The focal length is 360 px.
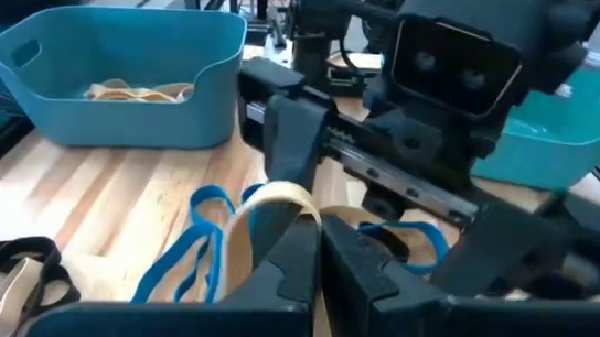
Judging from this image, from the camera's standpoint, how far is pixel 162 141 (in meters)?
0.421

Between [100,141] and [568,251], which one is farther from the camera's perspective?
[100,141]

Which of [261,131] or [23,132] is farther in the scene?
[23,132]

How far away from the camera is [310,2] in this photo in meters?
0.474

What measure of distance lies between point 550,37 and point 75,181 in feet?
1.408

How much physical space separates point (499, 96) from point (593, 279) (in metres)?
0.077

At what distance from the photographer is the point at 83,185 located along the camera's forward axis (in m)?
0.380

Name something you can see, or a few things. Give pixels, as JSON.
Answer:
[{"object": "tan rubber band", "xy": [282, 189]}]

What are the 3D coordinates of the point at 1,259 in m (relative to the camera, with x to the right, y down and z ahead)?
(-0.238, 0.073, 0.273)

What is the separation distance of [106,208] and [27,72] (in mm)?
220

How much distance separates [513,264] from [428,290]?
0.088m

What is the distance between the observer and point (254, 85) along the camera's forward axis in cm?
17.5

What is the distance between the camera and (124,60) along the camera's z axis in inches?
20.70

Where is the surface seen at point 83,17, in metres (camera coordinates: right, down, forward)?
(-0.305, -0.213, 0.487)

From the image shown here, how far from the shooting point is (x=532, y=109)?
0.537 m

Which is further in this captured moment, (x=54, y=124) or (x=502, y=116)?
(x=54, y=124)

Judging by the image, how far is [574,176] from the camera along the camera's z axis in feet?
1.344

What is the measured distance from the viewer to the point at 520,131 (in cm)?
52.8
